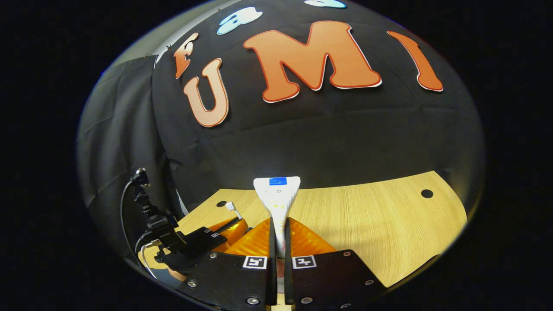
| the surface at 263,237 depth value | 10 cm |
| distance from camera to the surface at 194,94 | 51 cm |
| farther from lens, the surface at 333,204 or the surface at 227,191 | The surface at 227,191 |
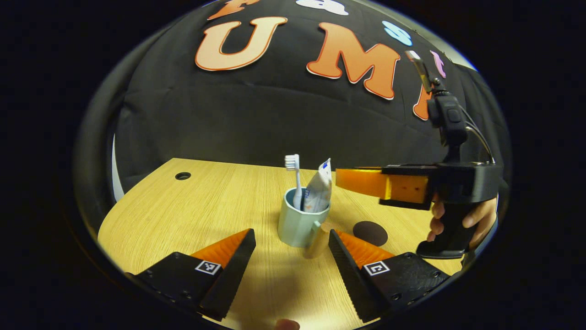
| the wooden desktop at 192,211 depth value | 28 cm |
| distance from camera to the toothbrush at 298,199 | 22 cm |
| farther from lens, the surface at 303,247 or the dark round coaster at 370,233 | The dark round coaster at 370,233 |
